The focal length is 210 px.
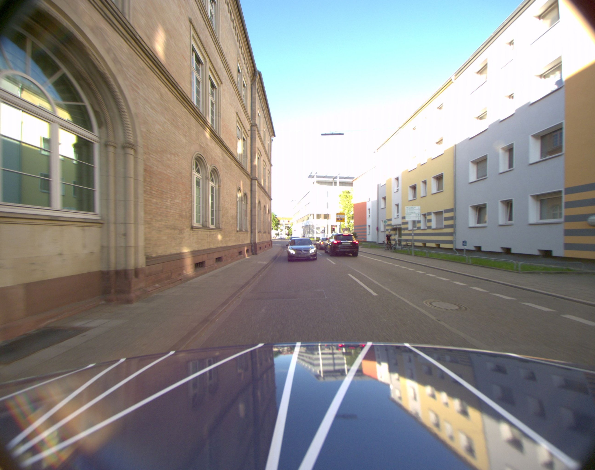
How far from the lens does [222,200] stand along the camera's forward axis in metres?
10.3

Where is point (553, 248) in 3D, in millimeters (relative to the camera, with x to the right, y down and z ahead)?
(10739, 590, 8721)

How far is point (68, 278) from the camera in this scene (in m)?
3.82

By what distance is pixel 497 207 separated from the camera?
440 inches

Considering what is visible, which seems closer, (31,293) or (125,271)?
(31,293)

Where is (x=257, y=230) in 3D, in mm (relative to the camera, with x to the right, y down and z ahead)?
(-3187, -329, 16834)

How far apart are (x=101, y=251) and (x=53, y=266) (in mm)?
817

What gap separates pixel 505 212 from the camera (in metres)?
11.0

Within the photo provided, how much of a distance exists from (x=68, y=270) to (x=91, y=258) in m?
0.45

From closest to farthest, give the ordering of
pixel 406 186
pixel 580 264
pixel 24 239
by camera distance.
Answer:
pixel 24 239
pixel 580 264
pixel 406 186

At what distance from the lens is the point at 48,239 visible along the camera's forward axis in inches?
139

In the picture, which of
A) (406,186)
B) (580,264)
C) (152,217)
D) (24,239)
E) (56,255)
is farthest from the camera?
(406,186)

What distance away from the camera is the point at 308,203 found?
74538 millimetres

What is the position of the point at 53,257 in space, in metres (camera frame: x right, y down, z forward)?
(-4.14, 0.39, 3.59)

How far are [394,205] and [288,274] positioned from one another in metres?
17.8

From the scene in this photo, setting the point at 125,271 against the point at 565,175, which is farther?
the point at 565,175

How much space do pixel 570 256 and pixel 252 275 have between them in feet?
41.3

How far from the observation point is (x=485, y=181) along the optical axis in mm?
11984

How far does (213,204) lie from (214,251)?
2169 mm

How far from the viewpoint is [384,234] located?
24.8 metres

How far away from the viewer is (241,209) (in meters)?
13.8

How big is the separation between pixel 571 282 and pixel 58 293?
13.2 m

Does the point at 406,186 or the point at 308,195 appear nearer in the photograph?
the point at 406,186
